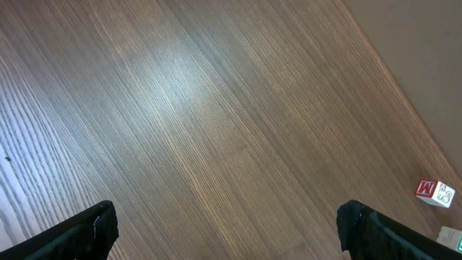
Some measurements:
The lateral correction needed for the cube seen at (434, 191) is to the right.
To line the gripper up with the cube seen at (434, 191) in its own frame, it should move 30.6 cm right and 16.4 cm down.
